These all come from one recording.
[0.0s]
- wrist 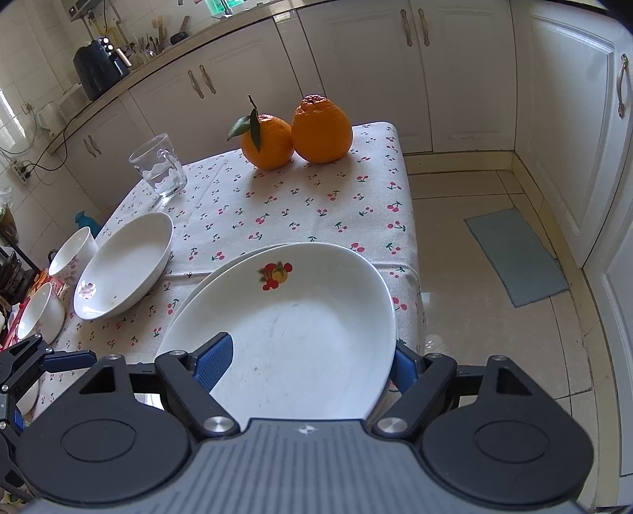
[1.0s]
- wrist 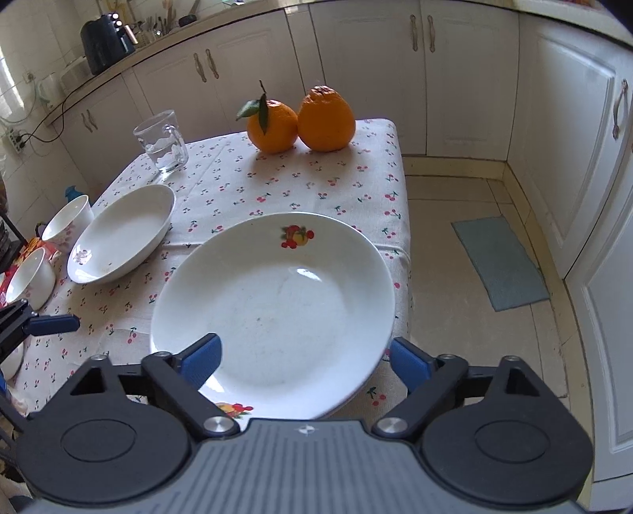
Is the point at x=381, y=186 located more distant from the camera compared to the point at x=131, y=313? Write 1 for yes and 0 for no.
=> 1
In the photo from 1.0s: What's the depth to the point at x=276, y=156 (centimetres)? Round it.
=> 40 cm
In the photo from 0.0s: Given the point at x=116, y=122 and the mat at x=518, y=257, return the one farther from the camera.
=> the point at x=116, y=122
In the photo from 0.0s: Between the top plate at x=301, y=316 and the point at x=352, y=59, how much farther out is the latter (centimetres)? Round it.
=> 64 cm
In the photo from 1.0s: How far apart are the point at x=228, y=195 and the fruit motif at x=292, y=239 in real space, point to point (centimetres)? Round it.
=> 16 cm
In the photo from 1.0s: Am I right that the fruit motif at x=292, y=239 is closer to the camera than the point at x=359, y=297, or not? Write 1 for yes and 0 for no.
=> 0
